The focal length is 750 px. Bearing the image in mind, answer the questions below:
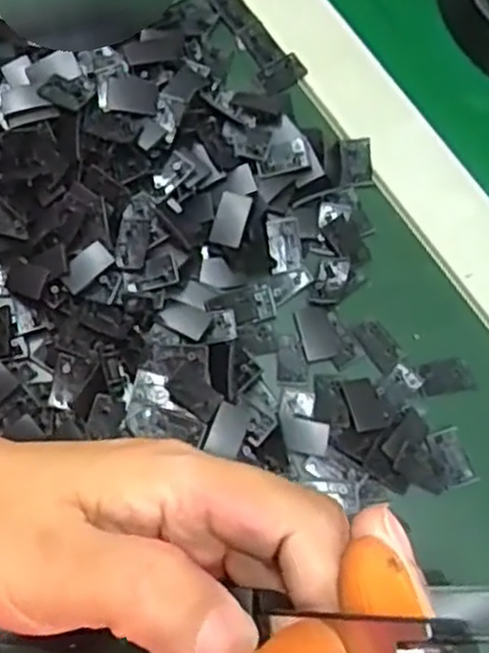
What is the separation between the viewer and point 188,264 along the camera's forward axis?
35.3 cm

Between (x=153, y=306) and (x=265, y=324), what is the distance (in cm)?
5.6

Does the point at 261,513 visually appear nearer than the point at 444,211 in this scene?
Yes

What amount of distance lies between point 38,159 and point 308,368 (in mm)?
166

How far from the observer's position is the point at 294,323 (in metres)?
0.37

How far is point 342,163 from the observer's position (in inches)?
15.54

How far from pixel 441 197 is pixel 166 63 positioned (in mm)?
153

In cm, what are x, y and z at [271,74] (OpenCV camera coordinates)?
(1.3, -13.4, 40.5)

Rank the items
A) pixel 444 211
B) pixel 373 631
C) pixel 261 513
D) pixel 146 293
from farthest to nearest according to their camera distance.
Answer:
pixel 444 211 > pixel 146 293 > pixel 261 513 > pixel 373 631

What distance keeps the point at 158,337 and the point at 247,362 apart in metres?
0.04

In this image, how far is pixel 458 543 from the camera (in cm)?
34.5

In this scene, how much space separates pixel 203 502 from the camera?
0.590 ft

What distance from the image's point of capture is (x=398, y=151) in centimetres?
39.8

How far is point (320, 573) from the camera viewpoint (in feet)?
0.56

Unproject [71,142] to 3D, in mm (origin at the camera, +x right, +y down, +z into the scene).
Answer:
(-85, -89, 356)

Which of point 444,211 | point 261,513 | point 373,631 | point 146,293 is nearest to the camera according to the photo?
point 373,631

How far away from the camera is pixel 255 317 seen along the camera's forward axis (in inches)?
14.37

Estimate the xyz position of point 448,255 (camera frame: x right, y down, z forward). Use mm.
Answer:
(98, -35, 388)

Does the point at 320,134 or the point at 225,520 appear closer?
the point at 225,520

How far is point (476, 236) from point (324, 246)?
74 millimetres

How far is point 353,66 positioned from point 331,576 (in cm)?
31.3

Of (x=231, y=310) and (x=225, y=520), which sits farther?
(x=231, y=310)

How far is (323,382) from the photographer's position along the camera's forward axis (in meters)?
0.36
